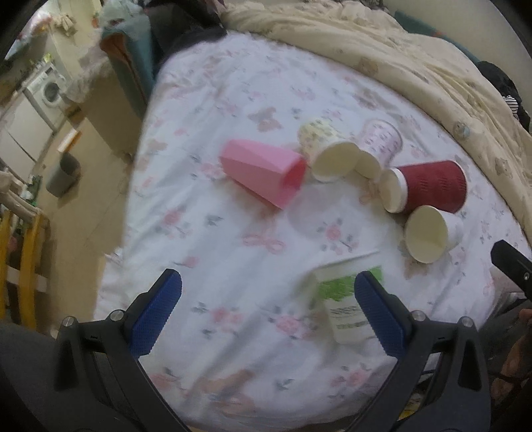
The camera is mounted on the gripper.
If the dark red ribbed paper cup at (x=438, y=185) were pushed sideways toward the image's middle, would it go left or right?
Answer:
left
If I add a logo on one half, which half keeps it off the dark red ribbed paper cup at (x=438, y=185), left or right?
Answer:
left
